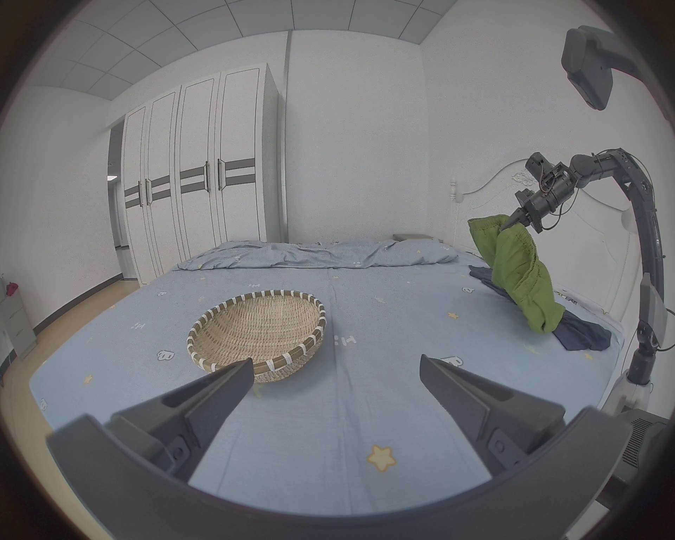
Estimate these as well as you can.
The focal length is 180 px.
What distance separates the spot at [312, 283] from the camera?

27.1 inches

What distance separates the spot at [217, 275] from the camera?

30.1 inches

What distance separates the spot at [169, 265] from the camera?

51.8 inches

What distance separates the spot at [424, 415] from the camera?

8.4 inches

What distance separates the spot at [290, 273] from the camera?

31.0 inches

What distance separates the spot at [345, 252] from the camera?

36.1 inches

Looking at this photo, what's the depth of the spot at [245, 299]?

17.1 inches

